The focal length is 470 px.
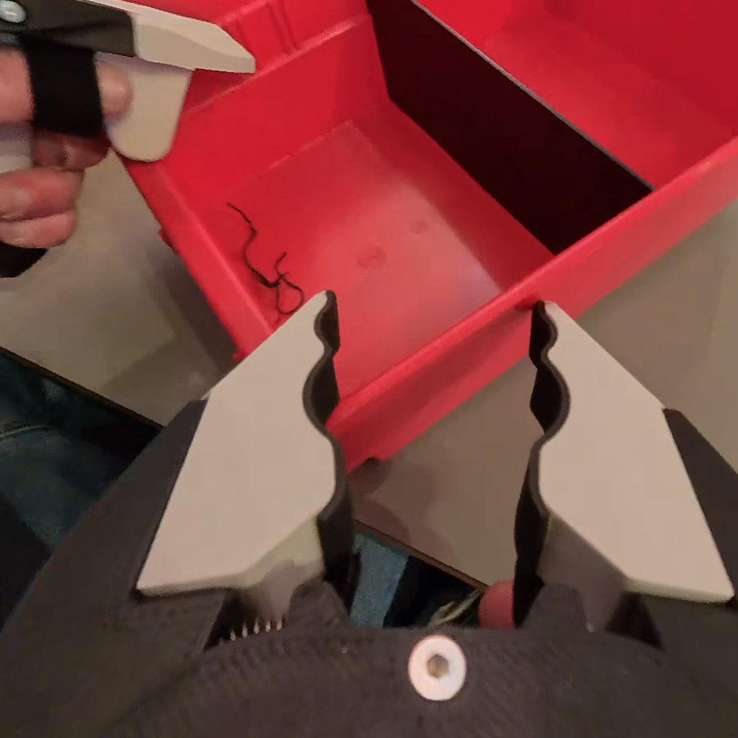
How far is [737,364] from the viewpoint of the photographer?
20.2cm

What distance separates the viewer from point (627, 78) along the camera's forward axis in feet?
0.82

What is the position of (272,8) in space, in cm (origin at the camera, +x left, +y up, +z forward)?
(4.2, 17.2, 22.3)

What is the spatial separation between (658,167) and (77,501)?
35.1 cm

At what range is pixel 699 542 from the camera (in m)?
0.06

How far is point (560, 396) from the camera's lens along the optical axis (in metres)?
0.09

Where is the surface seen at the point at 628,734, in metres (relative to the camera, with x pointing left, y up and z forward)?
(-0.025, -0.035, 0.044)

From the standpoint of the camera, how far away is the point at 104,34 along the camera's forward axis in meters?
0.18

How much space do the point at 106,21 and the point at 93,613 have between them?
0.20m

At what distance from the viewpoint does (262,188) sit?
10.86 inches

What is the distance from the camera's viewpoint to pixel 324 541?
0.241 feet

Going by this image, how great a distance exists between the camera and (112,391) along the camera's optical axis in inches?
9.85

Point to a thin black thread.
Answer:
(272, 284)
